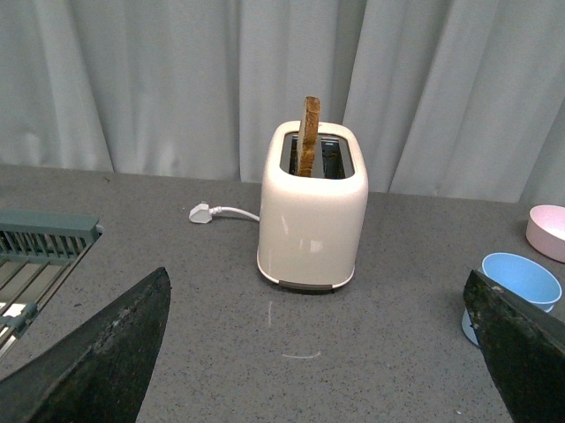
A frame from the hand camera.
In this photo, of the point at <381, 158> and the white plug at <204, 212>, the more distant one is the point at <381, 158>.
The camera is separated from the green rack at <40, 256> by 59.6 cm.
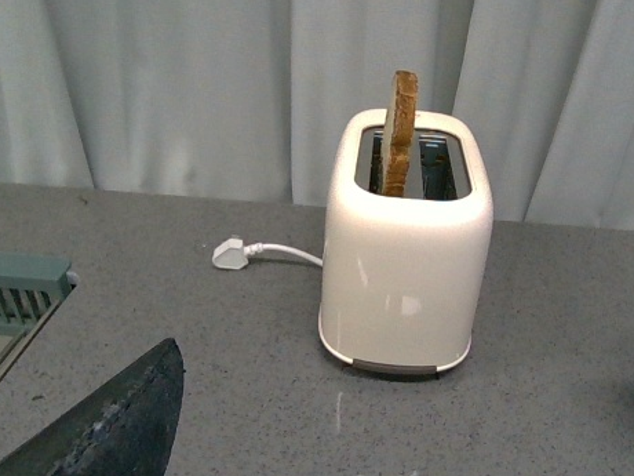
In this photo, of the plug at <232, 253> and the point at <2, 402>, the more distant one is the plug at <232, 253>.
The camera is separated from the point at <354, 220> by 39.9 cm.
